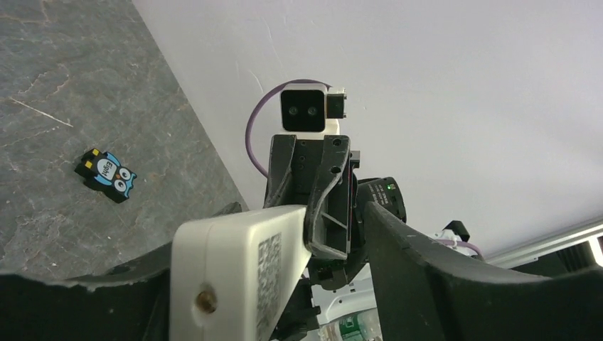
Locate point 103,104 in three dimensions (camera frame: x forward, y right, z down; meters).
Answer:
(0.473, -0.315, -0.104)

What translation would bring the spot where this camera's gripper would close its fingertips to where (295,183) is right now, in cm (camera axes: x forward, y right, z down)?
(10.4, -0.7, -0.9)

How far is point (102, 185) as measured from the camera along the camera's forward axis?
15.38 inches

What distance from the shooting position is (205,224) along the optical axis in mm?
75

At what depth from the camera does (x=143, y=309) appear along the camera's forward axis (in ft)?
0.19

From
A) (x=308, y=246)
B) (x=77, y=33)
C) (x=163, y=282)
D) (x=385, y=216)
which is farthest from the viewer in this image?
(x=77, y=33)

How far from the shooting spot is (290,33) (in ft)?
2.30

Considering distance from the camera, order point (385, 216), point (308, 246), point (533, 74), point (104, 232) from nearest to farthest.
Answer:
point (385, 216)
point (308, 246)
point (104, 232)
point (533, 74)

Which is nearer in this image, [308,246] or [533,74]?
[308,246]

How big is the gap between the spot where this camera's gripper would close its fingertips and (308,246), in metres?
0.03

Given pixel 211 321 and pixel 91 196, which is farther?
pixel 91 196

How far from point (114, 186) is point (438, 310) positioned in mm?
438

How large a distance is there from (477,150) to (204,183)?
62.7 cm

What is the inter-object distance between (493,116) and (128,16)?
83.3 cm

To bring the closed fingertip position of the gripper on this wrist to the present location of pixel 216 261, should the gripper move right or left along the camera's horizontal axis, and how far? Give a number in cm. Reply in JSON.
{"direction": "left", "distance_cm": 1.9}

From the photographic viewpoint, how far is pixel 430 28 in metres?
0.67

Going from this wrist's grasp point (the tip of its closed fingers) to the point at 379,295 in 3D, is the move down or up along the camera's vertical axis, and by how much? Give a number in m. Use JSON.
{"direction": "down", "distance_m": 0.030}

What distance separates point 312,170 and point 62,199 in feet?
0.99

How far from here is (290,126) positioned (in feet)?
0.97

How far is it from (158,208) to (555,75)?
84.1cm

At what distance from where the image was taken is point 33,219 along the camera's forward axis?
1.033ft

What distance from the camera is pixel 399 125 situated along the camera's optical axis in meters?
0.73

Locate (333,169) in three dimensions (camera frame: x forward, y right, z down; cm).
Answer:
(23.0, 2.0, -0.2)

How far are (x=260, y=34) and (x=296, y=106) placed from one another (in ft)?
1.66

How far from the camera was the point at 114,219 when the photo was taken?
1.324 ft

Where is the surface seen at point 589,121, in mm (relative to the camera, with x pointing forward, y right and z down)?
(681, 632, -113)

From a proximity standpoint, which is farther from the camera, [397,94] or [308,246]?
[397,94]
